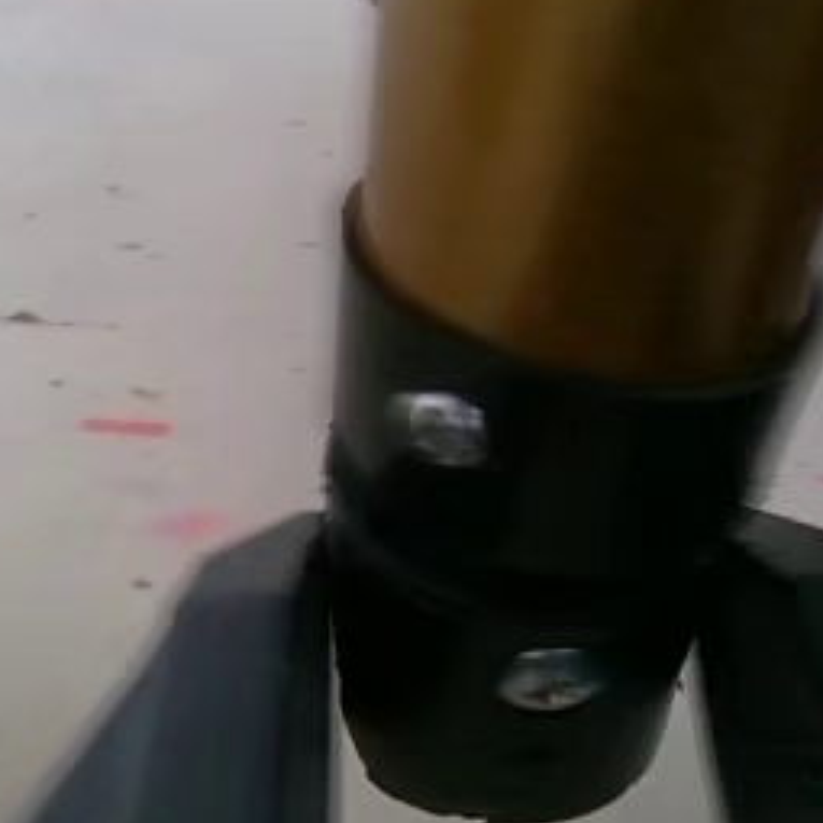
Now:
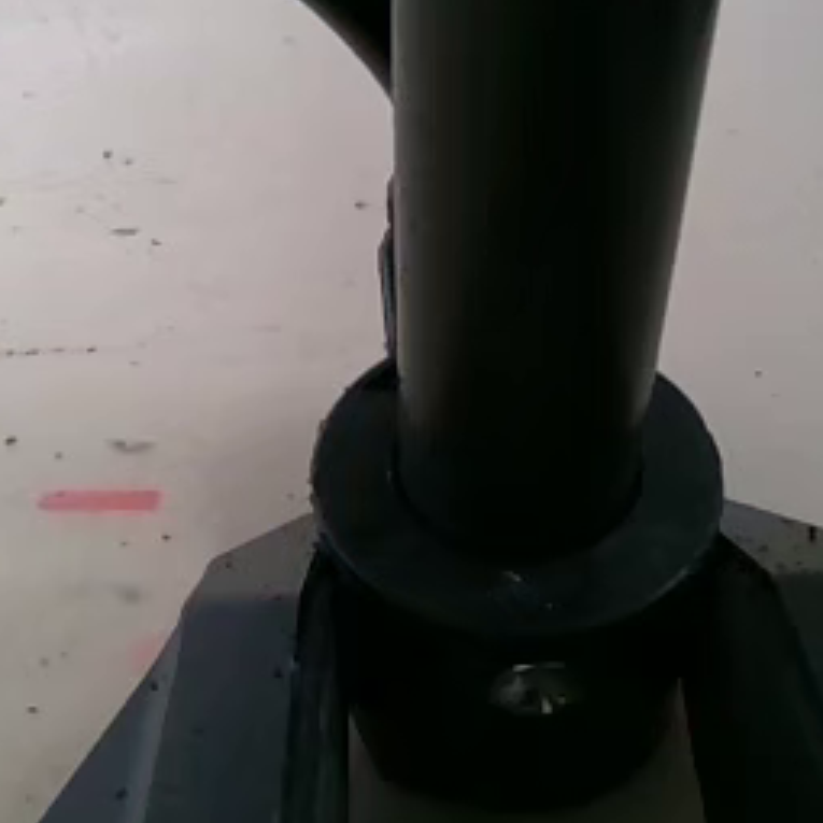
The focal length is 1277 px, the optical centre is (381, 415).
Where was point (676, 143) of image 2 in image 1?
on the gripper
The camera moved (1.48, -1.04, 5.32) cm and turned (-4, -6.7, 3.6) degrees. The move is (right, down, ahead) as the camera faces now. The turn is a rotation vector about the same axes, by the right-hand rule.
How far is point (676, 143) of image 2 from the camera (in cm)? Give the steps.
Same point in image 1: it moves with the camera, so can't triangulate
Depth ≈ 6.5 cm
